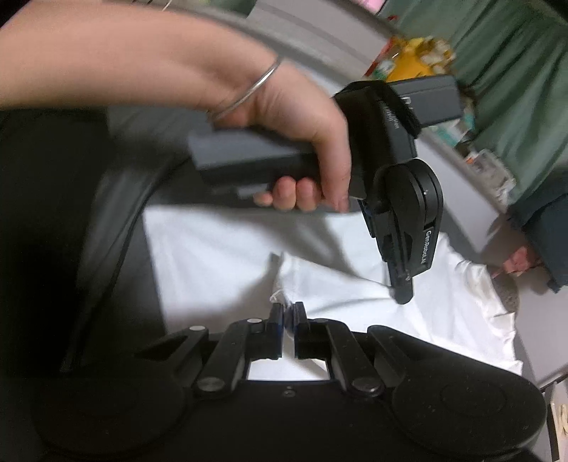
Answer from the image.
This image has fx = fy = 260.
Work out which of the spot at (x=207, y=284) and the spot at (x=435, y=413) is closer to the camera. the spot at (x=435, y=413)
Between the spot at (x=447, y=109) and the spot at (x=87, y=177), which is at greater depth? the spot at (x=87, y=177)
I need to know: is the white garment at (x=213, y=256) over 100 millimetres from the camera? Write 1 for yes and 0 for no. 1
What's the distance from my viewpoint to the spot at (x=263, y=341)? ~98 millimetres
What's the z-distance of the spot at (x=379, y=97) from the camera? ~131 millimetres
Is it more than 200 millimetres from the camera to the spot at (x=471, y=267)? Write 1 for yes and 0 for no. 1
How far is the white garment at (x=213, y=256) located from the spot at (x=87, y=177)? ~141 millimetres
